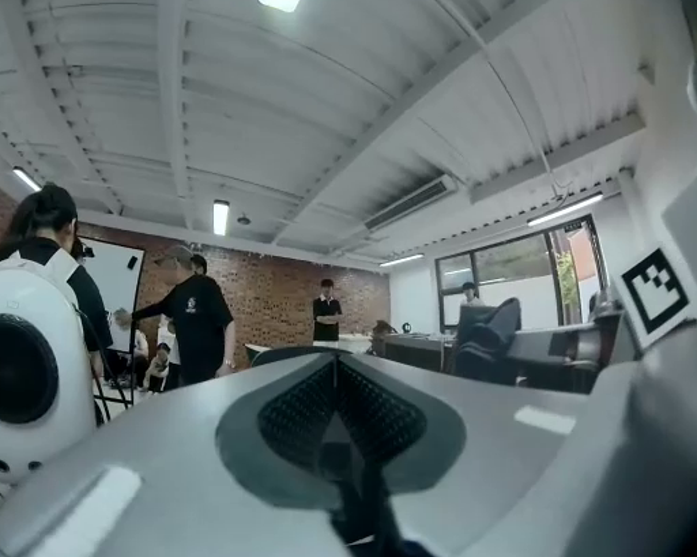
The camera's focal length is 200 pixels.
> Which of these two is further from the camera: pixel [267, 384], pixel [206, 365]?
In this photo, of pixel [267, 384] and pixel [206, 365], the more distant one is pixel [206, 365].
> Depth reading at pixel [210, 365]? Roughly is fine.
The camera is separated from pixel [210, 365] by 1024mm.
> How do pixel [406, 402] and pixel [208, 350] compare, which is closer to the camera?
Comparing pixel [406, 402] and pixel [208, 350], the smaller distance from the camera belongs to pixel [406, 402].
> What depth would a depth sensor at the camera report for pixel [381, 409]? Roughly is fine.
The photo places pixel [381, 409] at a depth of 82mm.
> depth from camera for pixel [208, 357]
Roughly is fine.
From the lens, pixel [208, 357] is about 1024mm away.
